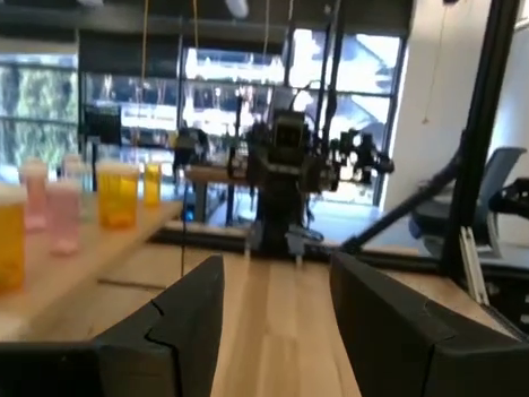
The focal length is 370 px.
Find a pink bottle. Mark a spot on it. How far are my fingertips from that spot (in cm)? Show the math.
Where the fingertips would meet: pixel (276, 271), depth ~ 11.0 cm
Pink bottle: pixel (63, 190), depth ~ 31.7 cm
Ahead = object depth - fingertip depth = 31.7 - 11.0 = 20.7 cm
Right of the fingertips ~ -16.5 cm
Down from the fingertips ~ -3.3 cm
Distance = sqrt(ahead**2 + right**2 + down**2) = sqrt(20.7**2 + (-16.5)**2 + (-3.3)**2) = 26.7 cm
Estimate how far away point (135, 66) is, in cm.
429.2
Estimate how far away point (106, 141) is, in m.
4.392
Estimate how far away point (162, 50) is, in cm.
425.7
